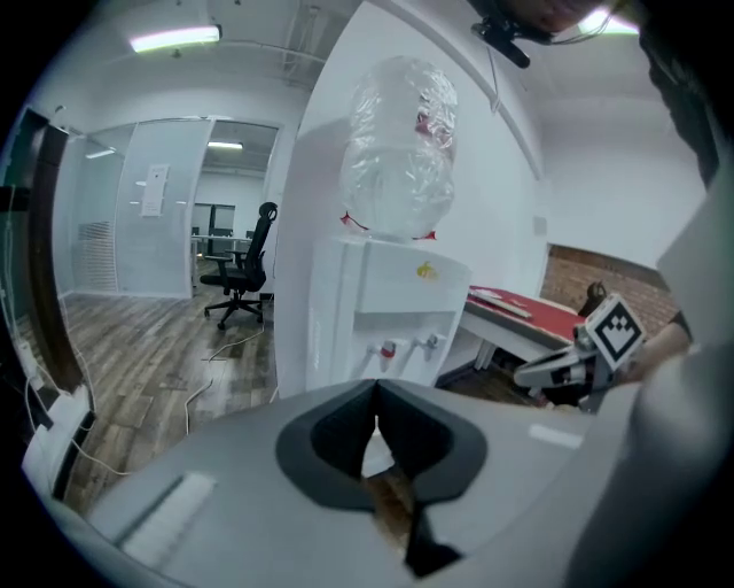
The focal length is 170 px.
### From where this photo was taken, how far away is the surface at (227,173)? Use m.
3.139

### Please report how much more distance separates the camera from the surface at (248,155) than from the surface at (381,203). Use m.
2.552

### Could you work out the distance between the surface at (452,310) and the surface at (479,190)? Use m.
0.855

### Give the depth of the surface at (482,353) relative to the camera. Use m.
1.311

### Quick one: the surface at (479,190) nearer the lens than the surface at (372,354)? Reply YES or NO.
NO

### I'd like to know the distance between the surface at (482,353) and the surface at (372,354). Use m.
1.449

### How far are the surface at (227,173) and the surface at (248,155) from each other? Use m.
0.907

